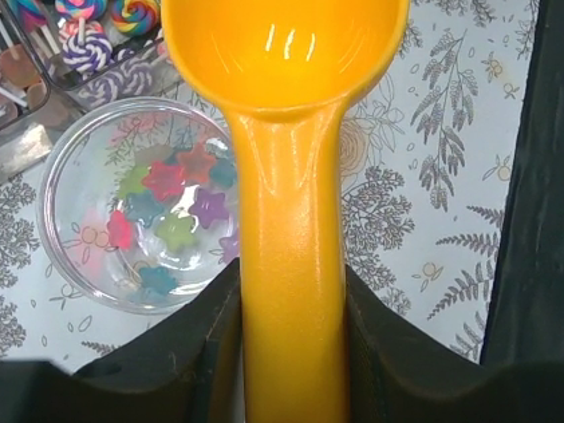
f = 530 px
Query: Tell me the distance from the viewpoint to point 265,155.
1. 12.1 cm
2. 21.5 cm
Result: 1
Query: Can you tell how far point 247,301 is from the camera?
1. 12.0 cm
2. 8.6 cm
Result: 1
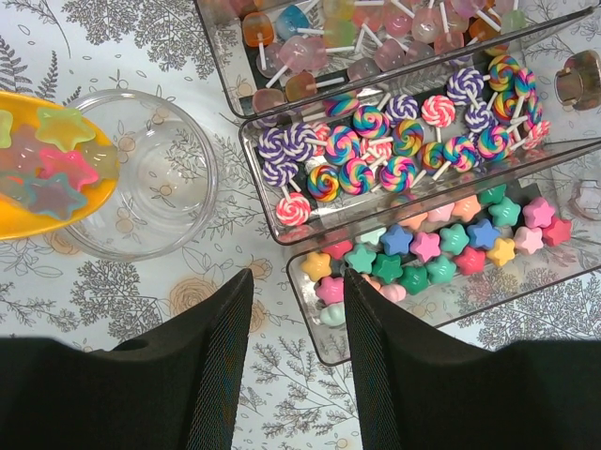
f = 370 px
Query: Tell me the distance from the viewpoint to point 462,100.
1. 7.7 cm
2. 14.5 cm
3. 27.3 cm
Result: 3
Query: Can you tell how far point 343,335 is from the camera?
1. 29.6 cm
2. 17.3 cm
Result: 1
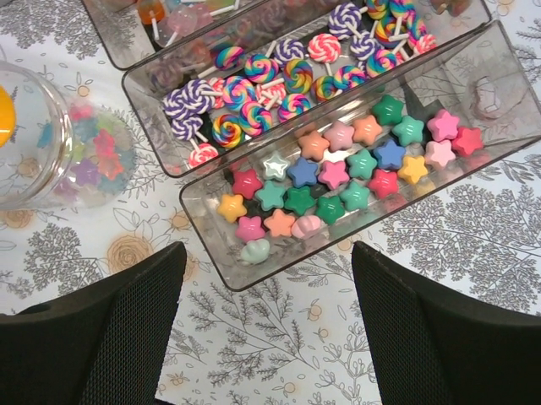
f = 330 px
Query: Tell me the distance from the viewpoint to point 251,296.
1. 16.7 cm
2. 27.6 cm
3. 6.2 cm
4. 10.2 cm
Result: 2
Query: Can you tell how far point 331,83 is from the camera?
1. 26.0 cm
2. 14.8 cm
3. 8.5 cm
Result: 1
